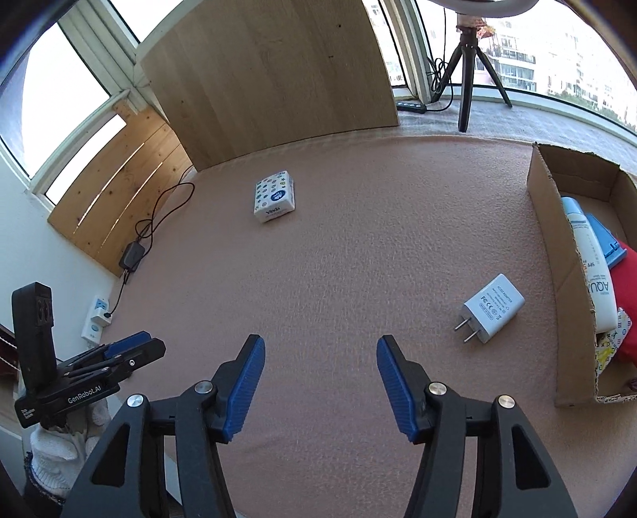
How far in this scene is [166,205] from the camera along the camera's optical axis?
57.7cm

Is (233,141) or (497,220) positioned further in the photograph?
(233,141)

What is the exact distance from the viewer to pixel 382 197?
28.4 centimetres

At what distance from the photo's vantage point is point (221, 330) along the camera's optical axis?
0.274m

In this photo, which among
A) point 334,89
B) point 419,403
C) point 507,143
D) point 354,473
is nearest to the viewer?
point 419,403

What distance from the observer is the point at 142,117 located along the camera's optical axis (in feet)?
1.535

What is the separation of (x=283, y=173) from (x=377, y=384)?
1.019 ft

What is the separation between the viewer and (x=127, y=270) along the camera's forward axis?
1.514ft

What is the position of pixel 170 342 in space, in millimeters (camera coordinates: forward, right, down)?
(301, -216, 94)

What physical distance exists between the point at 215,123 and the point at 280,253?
0.420 m

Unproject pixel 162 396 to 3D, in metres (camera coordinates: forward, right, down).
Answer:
(0.258, -0.217, 0.165)

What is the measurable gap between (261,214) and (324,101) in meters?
0.254

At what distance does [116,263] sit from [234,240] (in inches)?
16.89

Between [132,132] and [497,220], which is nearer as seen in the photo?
[497,220]

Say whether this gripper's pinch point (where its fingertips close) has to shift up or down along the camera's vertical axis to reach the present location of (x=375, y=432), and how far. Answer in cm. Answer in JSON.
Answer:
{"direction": "down", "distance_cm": 8.7}

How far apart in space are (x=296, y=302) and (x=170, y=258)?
315mm

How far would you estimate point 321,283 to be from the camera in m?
0.255

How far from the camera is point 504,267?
0.185 metres

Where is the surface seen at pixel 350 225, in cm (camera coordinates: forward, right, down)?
(28.0, 3.5, -5.9)

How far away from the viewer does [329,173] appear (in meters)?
0.349

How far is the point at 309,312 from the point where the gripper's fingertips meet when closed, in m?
0.115

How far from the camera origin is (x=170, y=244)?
442 mm

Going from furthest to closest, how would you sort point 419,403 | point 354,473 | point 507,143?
point 507,143 > point 354,473 > point 419,403

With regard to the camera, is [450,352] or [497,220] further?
[497,220]

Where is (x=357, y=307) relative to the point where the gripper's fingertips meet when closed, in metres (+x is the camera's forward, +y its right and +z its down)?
(0.097, 0.034, -0.008)

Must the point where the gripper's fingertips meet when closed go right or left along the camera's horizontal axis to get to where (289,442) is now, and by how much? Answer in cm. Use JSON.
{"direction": "left", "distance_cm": 2.8}

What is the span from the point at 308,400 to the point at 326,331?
66mm
